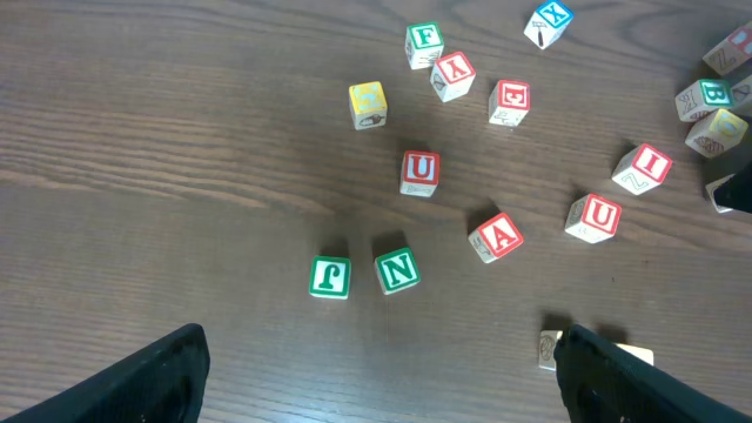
Q: Moving the red-faced cube near [495, 239] horizontally to reach the green-lettered cube near [330, 269]: right or left?
A: left
Q: Is the green-lettered cube near [330, 269] less than 6 centimeters wide?
A: Yes
Q: Would you say the red-faced cube near [495, 239] is narrower than 2 centimeters?
A: No
